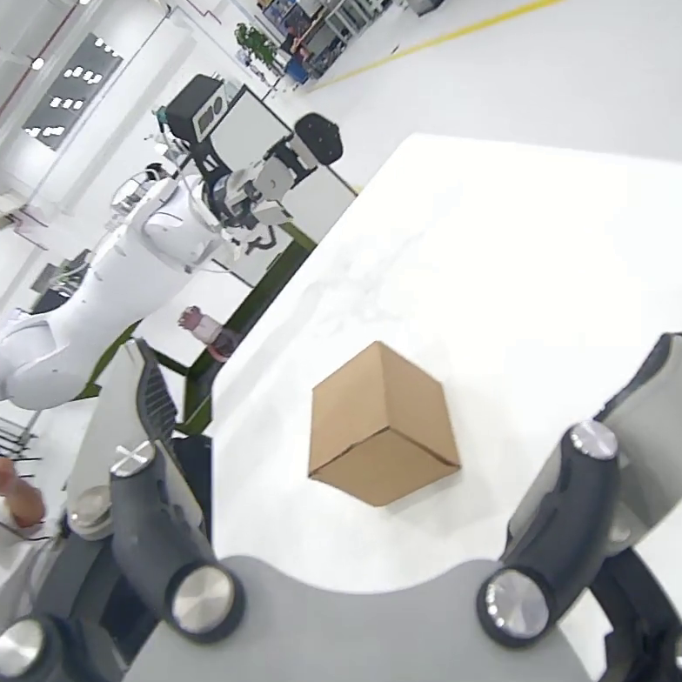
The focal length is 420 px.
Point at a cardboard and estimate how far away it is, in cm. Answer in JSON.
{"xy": [380, 438], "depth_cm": 27.2}
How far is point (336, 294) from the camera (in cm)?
60.3
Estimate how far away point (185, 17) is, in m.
5.317
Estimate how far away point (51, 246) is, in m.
5.098
